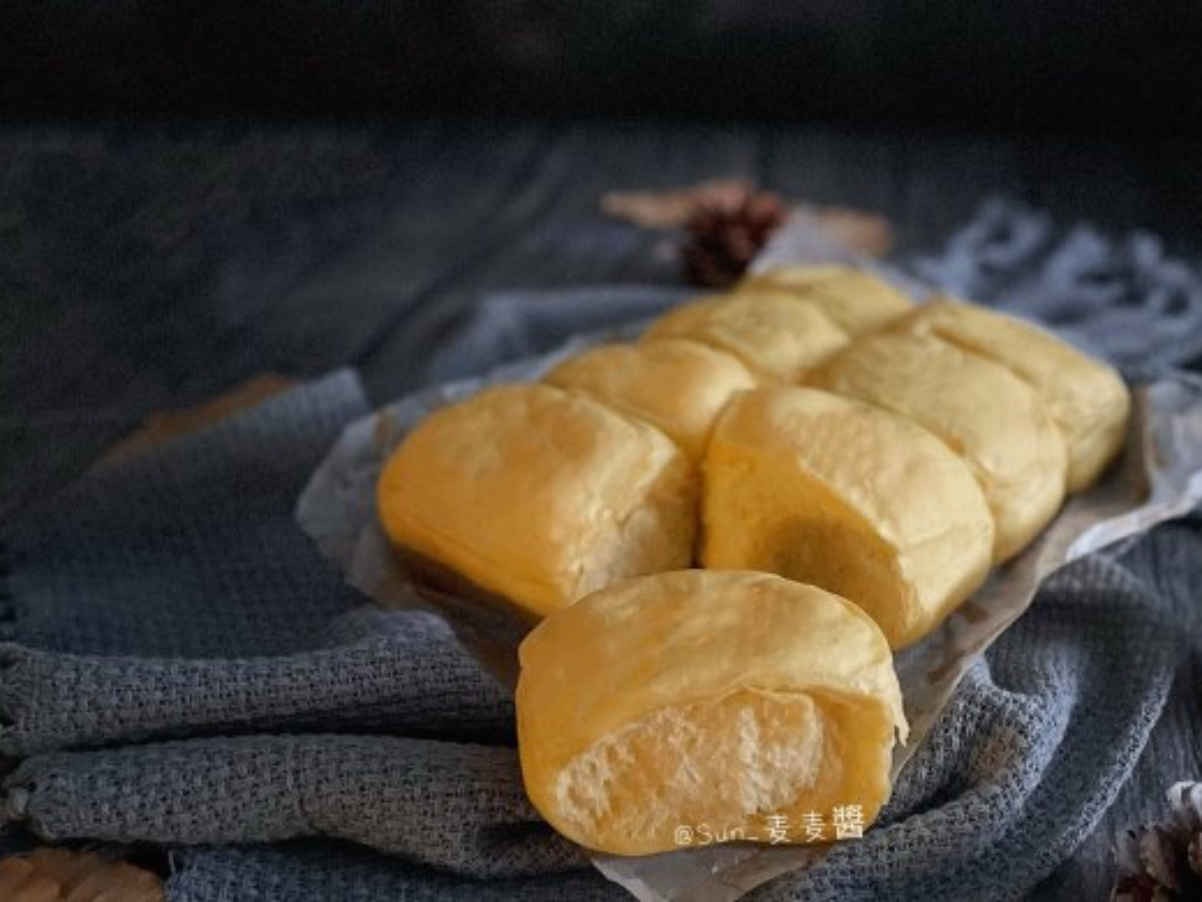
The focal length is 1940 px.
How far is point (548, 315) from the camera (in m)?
0.630
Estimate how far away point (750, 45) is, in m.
0.848
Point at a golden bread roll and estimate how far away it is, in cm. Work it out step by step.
Position in the image: (706, 711)
Opposite edges: (521, 725), (900, 692)
Span in pixels = √((900 − 521)² + (725 − 692)²) = 380 px
Real span ≈ 7.7 cm
Distance from the camera = focal length × real span ÷ span in pixels = 1940 × 7.7 ÷ 380 = 39.3 cm
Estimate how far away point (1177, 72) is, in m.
0.833
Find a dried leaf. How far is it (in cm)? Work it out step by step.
Position in the image: (731, 195)
Opposite edges: (604, 195), (893, 230)
Span in pixels = √((893 − 604)² + (230 − 195)²) = 291 px
Real span ≈ 11.5 cm
Distance from the camera = focal length × real span ÷ span in pixels = 1940 × 11.5 ÷ 291 = 76.7 cm
